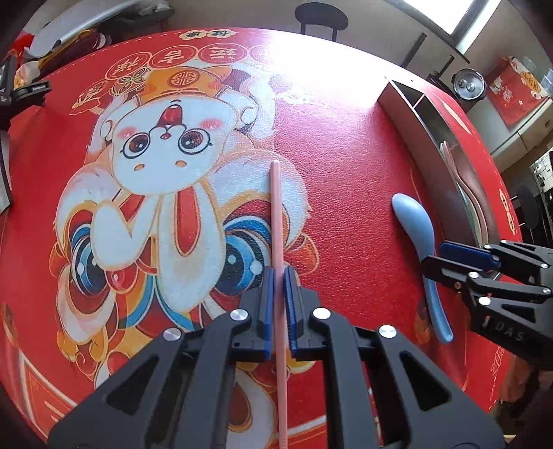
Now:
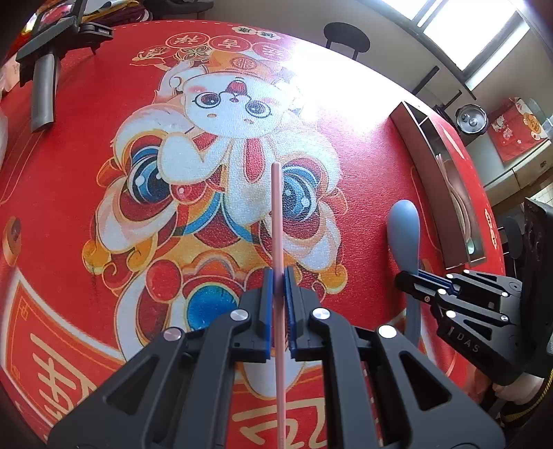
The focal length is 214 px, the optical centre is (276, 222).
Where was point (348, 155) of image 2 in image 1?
[320, 176]
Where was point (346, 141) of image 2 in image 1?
[316, 155]
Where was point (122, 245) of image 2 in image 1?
[82, 336]
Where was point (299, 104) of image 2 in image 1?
[250, 117]
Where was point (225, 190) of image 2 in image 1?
[157, 272]
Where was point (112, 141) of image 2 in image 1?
[54, 222]
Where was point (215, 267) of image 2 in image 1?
hidden
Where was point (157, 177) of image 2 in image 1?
[93, 263]
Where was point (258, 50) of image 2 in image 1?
[204, 56]
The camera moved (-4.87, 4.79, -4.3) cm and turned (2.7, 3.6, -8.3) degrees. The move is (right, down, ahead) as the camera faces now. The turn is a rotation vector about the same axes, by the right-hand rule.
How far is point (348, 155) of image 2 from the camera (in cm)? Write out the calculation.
Same point in image 1: (320, 176)
Lens distortion: too large to triangulate
Depth ≈ 21.3 cm
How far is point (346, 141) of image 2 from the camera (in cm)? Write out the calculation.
Same point in image 1: (316, 155)
Lens distortion: too large to triangulate
Depth ≈ 22.2 cm
